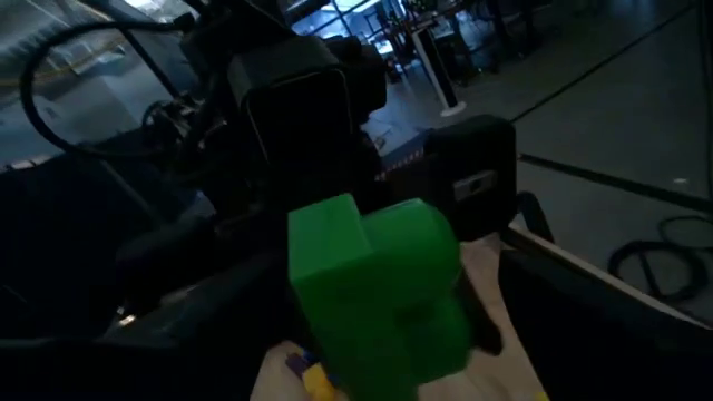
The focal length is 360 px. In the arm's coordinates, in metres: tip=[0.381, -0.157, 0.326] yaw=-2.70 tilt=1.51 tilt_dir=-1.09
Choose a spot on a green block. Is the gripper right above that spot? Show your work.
Green block: at (374, 262)
Where the gripper would land: (395, 264)
Gap right in the image: about 0.001 m
Gap up in the image: about -0.024 m
Image right, in the arm's axes = (cos(yaw), sin(yaw)) = (cos(-2.70), sin(-2.70)) = (-0.904, -0.427)
Image up, in the arm's axes = (-sin(yaw), cos(yaw)) = (0.427, -0.904)
Move = gap right * image right + gap up * image up = 0.001 * (-0.904, -0.427) + (-0.024) * (0.427, -0.904) = (-0.011, 0.021) m
New position = tip + move = (0.381, -0.157) + (-0.011, 0.021) = (0.370, -0.136) m
Length of the move = sqrt((-0.011)^2 + 0.021^2) = 0.024 m
Lined up (within 0.02 m)? 0.024 >= 0.02, so no
